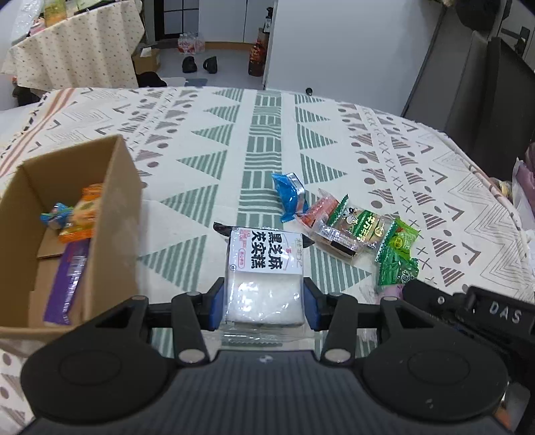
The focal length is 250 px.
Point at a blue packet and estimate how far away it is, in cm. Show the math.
Pixel: (290, 189)
Edges: (286, 174), (294, 214)
Size in the image = √((294 − 286)² + (214 − 174)²) = 41 px
Actual size ≈ 5.1 cm
Depth = focal length × actual size / size in the image = 250 × 5.1 / 41 = 31.1 cm
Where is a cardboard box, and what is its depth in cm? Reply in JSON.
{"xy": [54, 177], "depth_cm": 21.0}
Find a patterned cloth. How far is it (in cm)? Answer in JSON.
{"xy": [88, 49], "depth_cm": 48.9}
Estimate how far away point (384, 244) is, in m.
0.265
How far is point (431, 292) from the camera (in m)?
0.132
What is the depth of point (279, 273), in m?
0.135
